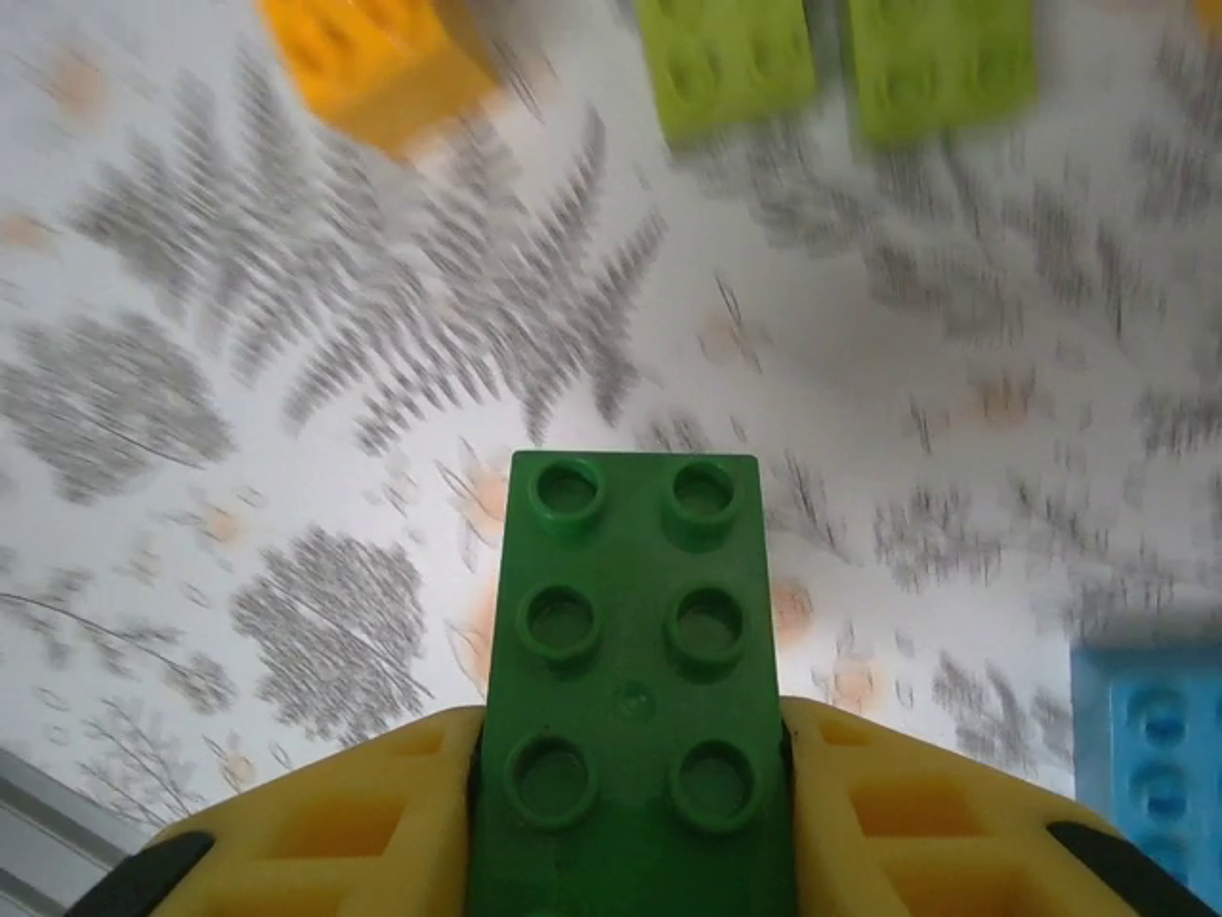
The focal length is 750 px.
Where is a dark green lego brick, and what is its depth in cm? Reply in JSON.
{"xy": [631, 782], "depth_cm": 7.9}
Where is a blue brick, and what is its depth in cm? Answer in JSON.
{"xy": [1148, 705], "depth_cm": 14.7}
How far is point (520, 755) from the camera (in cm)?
7.8
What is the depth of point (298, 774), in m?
0.073
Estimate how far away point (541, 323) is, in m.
0.181
